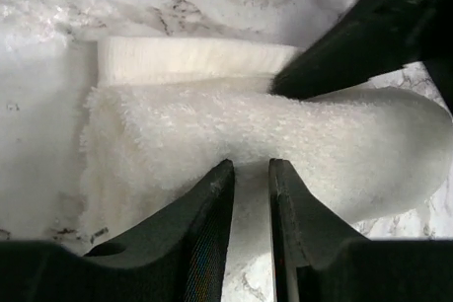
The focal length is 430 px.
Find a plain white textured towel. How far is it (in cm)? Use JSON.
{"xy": [187, 113], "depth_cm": 13.7}
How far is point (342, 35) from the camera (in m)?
0.18
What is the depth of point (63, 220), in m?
0.14
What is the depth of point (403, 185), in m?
0.19
